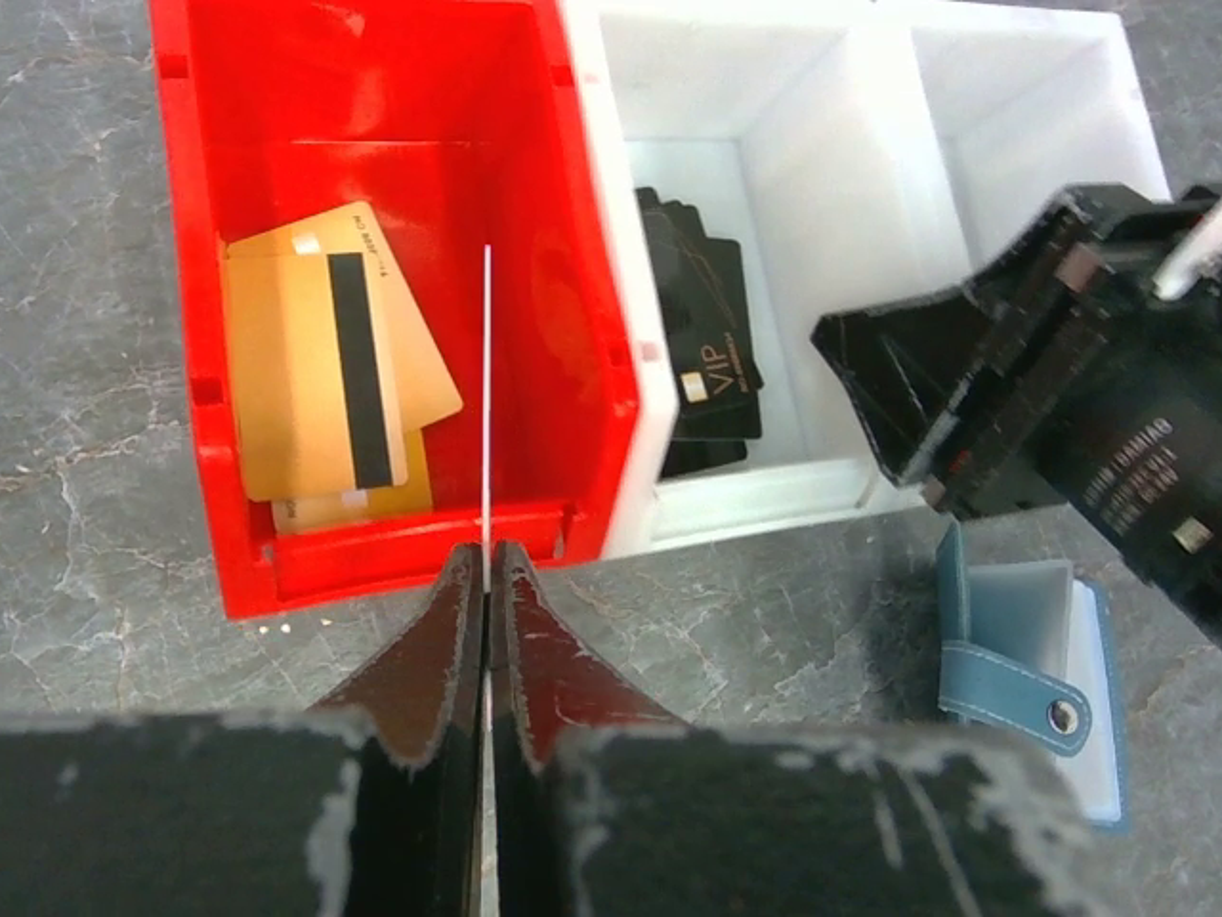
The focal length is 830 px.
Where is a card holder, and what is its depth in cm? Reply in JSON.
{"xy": [995, 606], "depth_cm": 29.8}
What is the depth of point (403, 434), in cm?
28.4
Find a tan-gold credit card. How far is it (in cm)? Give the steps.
Pixel: (304, 310)
Edges: (297, 256), (327, 493)
Apparent size = sqrt((327 - 297)^2 + (493 - 256)^2) = 239 px
Actual size ≈ 8.1 cm
Depth = focal length * actual size / apparent size = 830 * 8.1 / 239 = 28.1 cm
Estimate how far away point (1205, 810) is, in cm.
35.0
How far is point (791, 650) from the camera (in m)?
0.32
